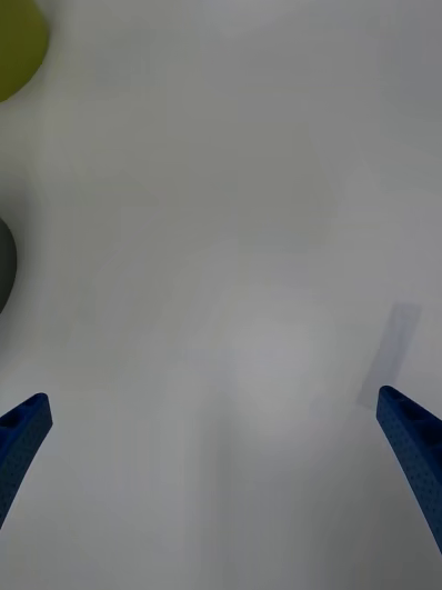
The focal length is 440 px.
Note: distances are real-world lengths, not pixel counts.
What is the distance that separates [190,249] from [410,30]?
28.9 centimetres

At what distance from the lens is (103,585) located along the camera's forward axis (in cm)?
31.9

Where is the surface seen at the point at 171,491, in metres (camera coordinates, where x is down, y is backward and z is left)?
(0.146, -0.327, 0.037)

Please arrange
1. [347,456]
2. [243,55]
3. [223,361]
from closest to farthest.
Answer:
[347,456]
[223,361]
[243,55]

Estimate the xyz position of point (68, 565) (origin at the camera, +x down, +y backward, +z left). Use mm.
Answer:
(200, -327, 113)

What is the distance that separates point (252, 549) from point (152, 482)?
8.5 cm

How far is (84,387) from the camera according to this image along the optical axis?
1.189ft

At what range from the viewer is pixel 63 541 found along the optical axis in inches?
13.07

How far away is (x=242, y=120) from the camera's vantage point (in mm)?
402

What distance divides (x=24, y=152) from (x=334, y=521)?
17.20 inches

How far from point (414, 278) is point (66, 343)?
29.1cm

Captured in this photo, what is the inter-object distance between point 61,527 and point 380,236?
335 mm

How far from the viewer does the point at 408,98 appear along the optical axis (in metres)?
0.376

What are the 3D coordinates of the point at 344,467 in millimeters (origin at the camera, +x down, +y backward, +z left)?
(121, -309, -87)

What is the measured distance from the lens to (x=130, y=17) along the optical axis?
467 mm

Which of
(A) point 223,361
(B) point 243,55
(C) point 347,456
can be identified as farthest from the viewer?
(B) point 243,55

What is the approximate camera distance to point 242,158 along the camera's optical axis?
39.1 centimetres

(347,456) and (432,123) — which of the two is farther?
(432,123)

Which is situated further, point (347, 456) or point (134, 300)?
point (134, 300)

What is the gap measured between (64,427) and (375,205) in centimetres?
31.2

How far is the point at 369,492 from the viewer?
302 mm

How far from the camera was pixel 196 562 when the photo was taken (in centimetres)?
31.1
